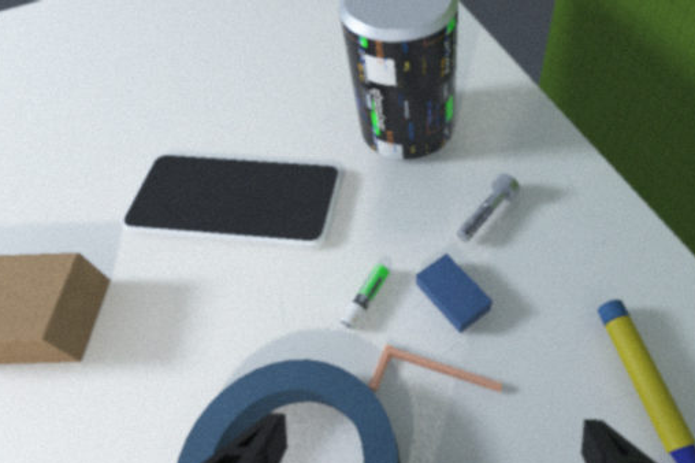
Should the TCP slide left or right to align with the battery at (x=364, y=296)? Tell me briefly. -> I'd say left.
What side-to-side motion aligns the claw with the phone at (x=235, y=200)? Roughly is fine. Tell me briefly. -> 0.14 m to the left, approximately.
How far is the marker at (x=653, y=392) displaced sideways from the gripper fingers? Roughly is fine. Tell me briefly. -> 0.12 m to the right, approximately.
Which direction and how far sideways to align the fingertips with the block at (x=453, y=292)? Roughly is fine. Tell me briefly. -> That's 0.01 m to the right.
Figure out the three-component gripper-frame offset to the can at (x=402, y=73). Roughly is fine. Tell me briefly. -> Move the gripper 0.02 m to the left, 0.12 m up and 0.19 m forward.
